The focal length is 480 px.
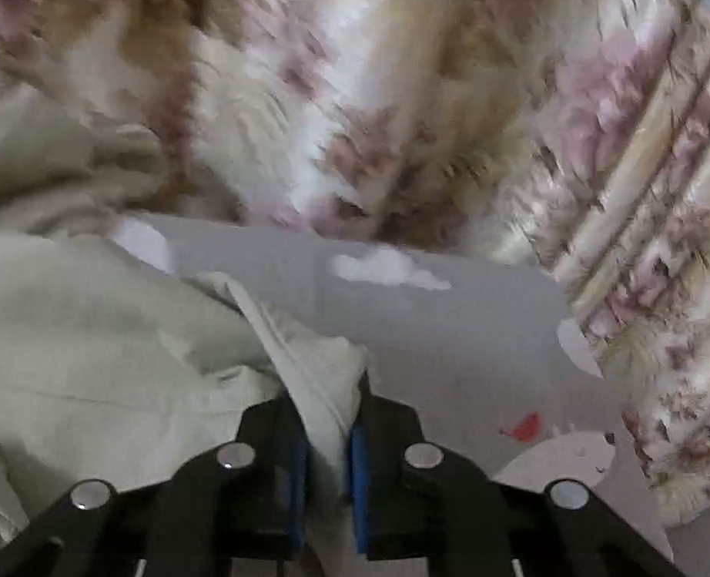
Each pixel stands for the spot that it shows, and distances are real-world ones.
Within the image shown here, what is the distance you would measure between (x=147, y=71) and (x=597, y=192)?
0.36 meters

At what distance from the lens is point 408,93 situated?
0.27 m

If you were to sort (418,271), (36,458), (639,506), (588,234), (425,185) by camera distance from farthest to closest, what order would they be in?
(425,185) → (588,234) → (418,271) → (639,506) → (36,458)

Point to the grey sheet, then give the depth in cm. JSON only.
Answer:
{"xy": [465, 334], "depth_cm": 27.6}

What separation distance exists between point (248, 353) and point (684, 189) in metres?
0.40

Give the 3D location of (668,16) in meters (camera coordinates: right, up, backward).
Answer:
(0.203, 0.163, -0.213)

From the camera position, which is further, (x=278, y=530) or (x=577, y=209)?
(x=577, y=209)

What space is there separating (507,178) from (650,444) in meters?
0.43

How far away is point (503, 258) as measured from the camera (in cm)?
37.0

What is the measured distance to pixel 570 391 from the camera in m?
0.27

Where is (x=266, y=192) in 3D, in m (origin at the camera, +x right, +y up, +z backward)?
(-0.066, 0.070, -0.343)

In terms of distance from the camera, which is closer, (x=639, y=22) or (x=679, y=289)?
(x=639, y=22)

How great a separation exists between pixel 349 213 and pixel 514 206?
0.13 m

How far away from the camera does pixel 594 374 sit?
0.28 m

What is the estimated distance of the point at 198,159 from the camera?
1.205 feet

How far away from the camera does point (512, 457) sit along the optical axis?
0.23m

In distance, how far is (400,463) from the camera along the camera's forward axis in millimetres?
83

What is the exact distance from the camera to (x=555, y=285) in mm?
341
